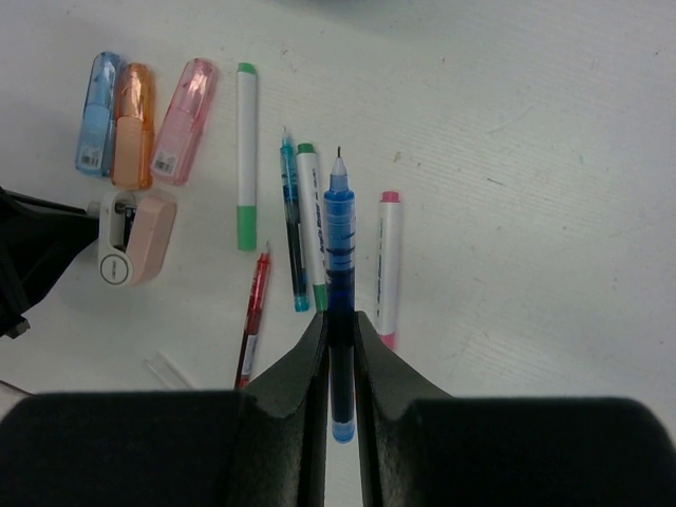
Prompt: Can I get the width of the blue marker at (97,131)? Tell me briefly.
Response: A gripper closing on the blue marker at (97,131) needs an opening of about 0.8 in.

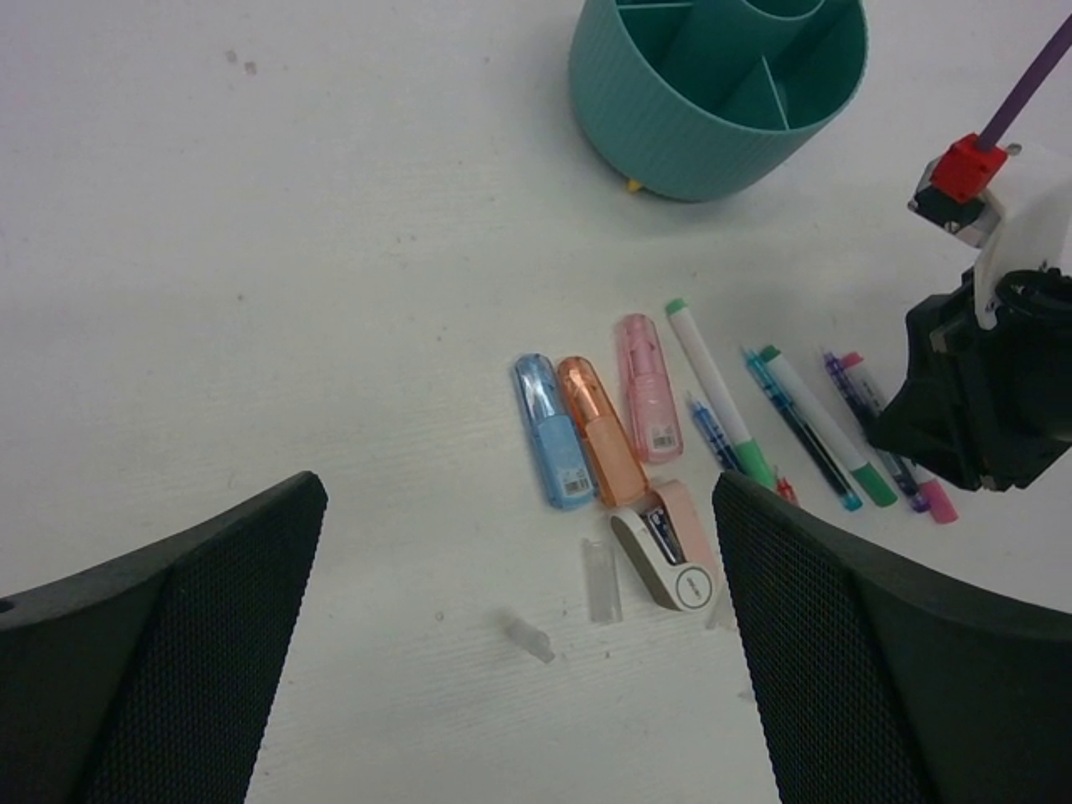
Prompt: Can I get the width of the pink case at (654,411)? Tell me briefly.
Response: A gripper closing on the pink case at (654,411) needs an opening of about 1.0 in.

